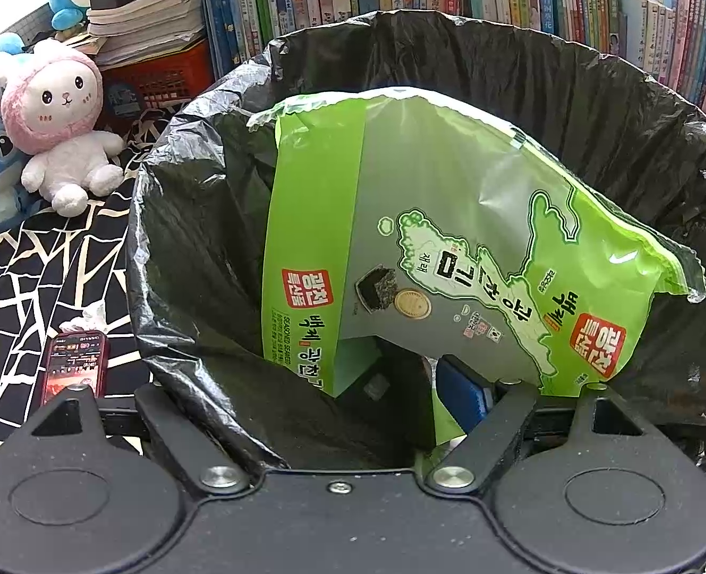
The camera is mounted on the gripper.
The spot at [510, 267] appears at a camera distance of 10.6 centimeters.
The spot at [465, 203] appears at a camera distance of 10.9 centimeters.
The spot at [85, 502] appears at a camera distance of 4.6 centimeters.
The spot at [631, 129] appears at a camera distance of 18.2 centimeters.
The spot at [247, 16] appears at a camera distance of 44.2 centimeters.
